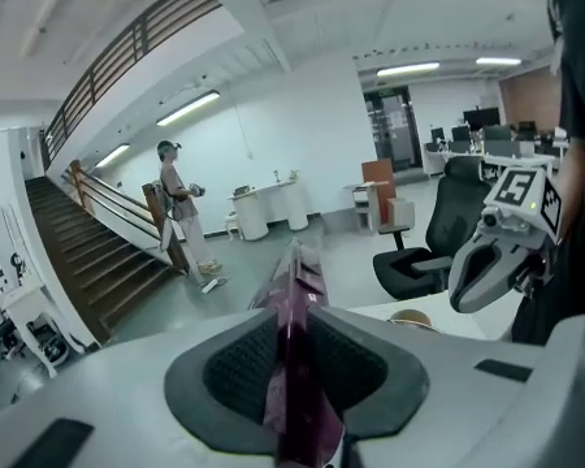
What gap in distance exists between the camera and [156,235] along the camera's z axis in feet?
7.842

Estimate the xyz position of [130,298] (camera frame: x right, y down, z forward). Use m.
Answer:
(-1.830, 0.777, 1.818)

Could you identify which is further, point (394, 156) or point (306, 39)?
point (394, 156)

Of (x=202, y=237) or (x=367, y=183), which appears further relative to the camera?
(x=367, y=183)

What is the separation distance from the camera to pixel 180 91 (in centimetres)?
226.9

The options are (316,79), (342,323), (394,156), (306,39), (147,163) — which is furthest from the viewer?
(394,156)

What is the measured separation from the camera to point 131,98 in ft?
5.440

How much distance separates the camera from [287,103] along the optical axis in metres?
2.557

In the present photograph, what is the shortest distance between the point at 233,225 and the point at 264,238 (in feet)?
2.020

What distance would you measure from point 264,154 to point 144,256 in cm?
240.1

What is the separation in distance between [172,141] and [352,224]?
11.790 feet

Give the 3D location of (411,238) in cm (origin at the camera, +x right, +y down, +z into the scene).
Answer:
(146.1, 7.7, 221.3)

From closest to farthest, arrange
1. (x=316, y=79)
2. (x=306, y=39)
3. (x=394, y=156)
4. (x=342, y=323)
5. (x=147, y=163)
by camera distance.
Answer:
(x=342, y=323), (x=306, y=39), (x=316, y=79), (x=147, y=163), (x=394, y=156)

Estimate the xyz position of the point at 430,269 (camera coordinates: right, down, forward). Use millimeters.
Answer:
(705, 195, 886)

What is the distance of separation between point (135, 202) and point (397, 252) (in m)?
3.139

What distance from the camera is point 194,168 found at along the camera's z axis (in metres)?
3.222

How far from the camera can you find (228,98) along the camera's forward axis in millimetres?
2650

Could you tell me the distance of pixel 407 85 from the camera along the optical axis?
3.514 metres

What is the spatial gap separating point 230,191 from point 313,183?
1.455 m

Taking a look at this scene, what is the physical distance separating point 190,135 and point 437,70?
559.4 centimetres

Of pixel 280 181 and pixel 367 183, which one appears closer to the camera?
pixel 367 183

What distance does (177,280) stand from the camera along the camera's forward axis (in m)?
2.303

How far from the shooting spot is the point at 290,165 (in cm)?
292.9
